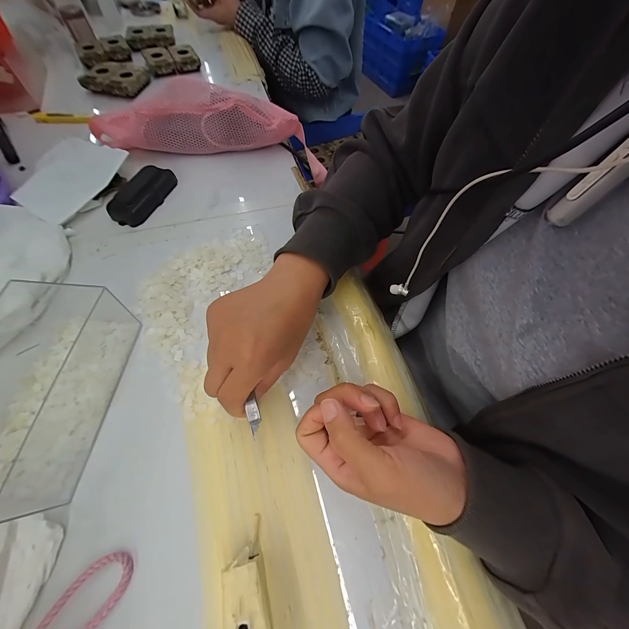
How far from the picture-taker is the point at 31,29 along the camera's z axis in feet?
1.70

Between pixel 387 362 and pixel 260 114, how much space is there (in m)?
0.41

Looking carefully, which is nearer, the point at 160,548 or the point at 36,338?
the point at 160,548

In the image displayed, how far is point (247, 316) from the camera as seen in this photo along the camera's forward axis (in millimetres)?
225

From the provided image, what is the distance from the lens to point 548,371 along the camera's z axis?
187 millimetres

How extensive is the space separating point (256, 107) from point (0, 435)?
0.49 m

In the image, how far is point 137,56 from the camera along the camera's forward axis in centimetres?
57.8

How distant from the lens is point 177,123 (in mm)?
412

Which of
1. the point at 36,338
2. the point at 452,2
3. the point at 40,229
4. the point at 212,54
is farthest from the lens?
the point at 452,2

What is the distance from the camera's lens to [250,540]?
0.22 m

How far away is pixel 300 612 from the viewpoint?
20.6cm

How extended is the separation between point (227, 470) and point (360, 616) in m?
0.15

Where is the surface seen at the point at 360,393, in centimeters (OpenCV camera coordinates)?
(3.6, 6.3, 21.6)

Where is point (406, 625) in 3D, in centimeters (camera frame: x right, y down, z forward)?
(6.9, 23.3, 20.4)

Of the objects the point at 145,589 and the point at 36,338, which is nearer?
the point at 145,589

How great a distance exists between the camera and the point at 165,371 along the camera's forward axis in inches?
11.26

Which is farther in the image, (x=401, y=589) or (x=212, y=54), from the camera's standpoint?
(x=212, y=54)

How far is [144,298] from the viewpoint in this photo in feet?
1.06

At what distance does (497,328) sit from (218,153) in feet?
1.57

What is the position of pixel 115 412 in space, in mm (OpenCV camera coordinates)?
(-192, 95, 262)

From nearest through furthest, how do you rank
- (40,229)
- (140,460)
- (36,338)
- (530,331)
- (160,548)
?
(530,331) < (160,548) < (140,460) < (36,338) < (40,229)

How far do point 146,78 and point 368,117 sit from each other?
0.50 m

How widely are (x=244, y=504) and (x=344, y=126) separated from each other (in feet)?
3.16
